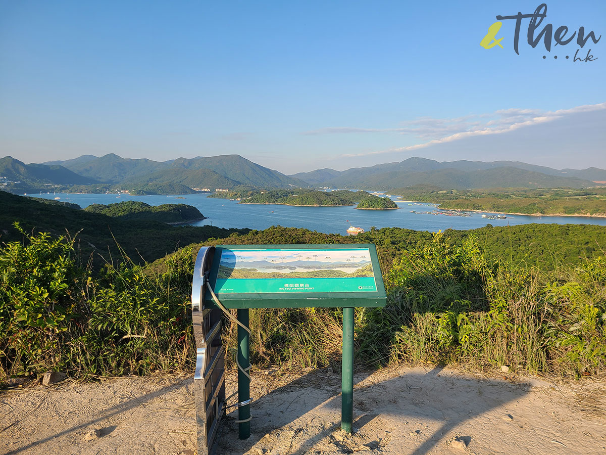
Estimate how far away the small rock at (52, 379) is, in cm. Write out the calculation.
Edges: (42, 383), (66, 374)
Real size ~ 19.9 cm
Size in the image = sqrt((66 - 42)**2 + (383 - 374)**2) = 26 px
Focal length ~ 350 px
Depth = focal length * real size / size in the image = 350 * 19.9 / 26 = 267.9 cm
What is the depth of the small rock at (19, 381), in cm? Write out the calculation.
Edges: (8, 382), (28, 381)
Real size ~ 15.3 cm
Size in the image = sqrt((28 - 8)**2 + (382 - 381)**2) = 20 px
Depth = focal length * real size / size in the image = 350 * 15.3 / 20 = 267.8 cm
